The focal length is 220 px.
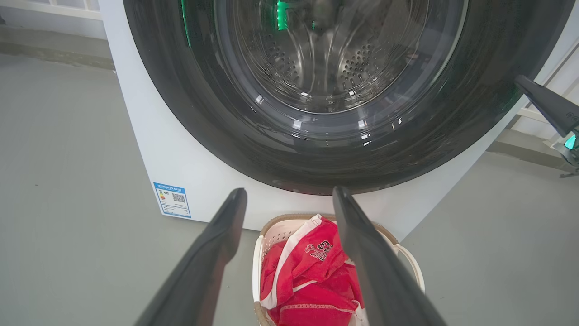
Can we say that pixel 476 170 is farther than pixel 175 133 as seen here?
Yes

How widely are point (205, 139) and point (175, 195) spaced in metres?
0.233

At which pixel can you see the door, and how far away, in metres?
(217, 118), 0.318 metres

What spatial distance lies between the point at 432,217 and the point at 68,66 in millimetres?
1663

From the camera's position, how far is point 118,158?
2.260 feet

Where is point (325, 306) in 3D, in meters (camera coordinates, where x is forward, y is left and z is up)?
(0.370, -0.064, -0.252)

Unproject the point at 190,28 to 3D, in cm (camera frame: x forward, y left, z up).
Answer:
(25.8, 11.5, 15.0)

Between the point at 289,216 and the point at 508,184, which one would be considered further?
the point at 508,184

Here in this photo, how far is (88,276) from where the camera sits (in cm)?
43.5

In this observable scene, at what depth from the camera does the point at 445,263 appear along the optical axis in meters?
0.575

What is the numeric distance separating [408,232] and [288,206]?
280mm

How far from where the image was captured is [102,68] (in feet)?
3.310

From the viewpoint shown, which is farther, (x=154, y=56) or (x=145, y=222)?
(x=145, y=222)

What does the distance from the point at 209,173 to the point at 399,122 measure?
0.343m

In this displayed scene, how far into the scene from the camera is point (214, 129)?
0.324 meters

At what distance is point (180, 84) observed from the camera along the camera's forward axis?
0.941 ft

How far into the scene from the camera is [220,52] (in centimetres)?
28.7

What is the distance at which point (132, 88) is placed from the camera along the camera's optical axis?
0.330 meters
